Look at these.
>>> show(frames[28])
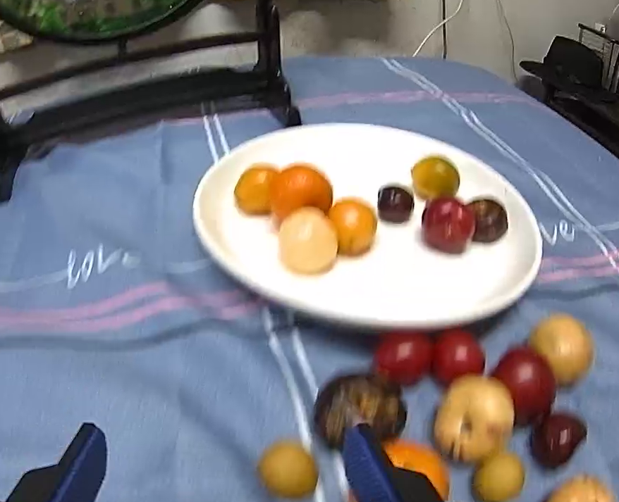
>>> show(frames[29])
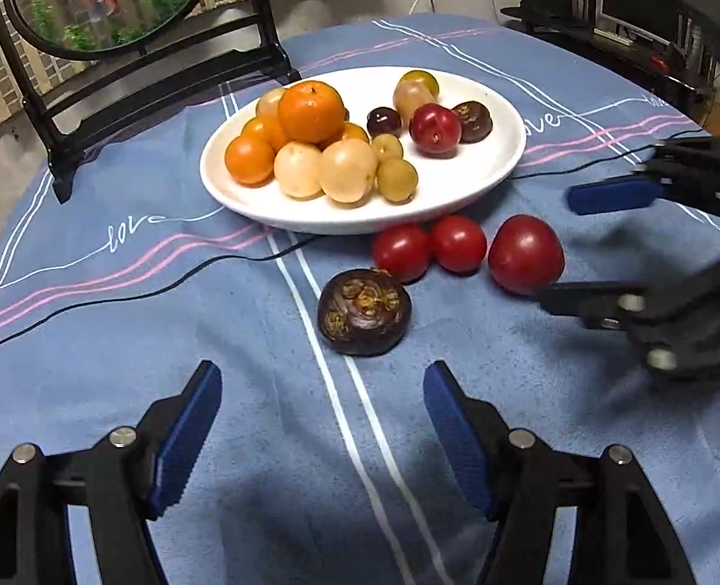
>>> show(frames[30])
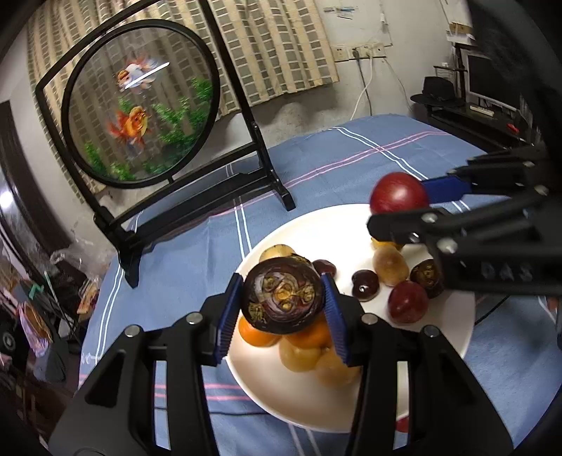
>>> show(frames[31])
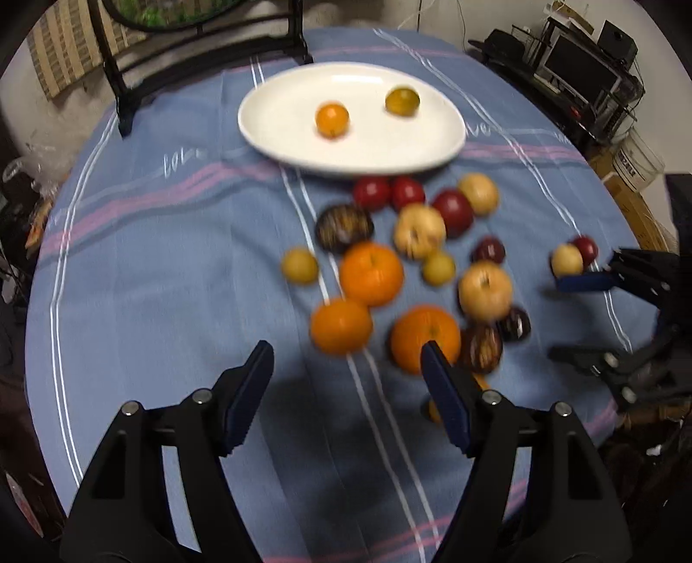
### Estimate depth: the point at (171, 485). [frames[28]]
17 centimetres.

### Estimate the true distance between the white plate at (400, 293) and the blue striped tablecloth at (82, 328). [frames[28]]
20 centimetres.

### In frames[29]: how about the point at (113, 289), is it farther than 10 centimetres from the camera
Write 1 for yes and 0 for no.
1

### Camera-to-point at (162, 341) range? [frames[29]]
19 centimetres.

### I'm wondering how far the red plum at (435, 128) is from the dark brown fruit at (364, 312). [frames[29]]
15 centimetres.

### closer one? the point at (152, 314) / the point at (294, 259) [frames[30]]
The point at (294, 259).

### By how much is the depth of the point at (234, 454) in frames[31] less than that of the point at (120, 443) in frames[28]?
5 centimetres.

